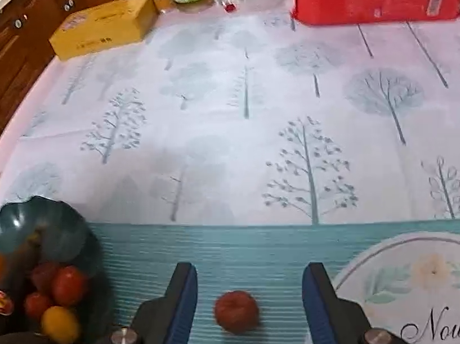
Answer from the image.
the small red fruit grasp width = 3.3 centimetres
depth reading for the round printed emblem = 23.1 centimetres
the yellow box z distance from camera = 49.2 centimetres
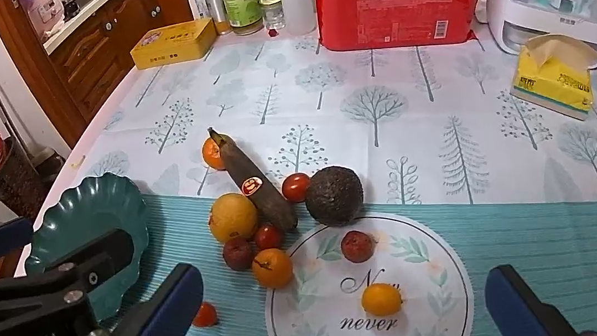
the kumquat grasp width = 3.8 centimetres
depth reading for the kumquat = 28.5 centimetres
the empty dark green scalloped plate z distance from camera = 37.2 centimetres
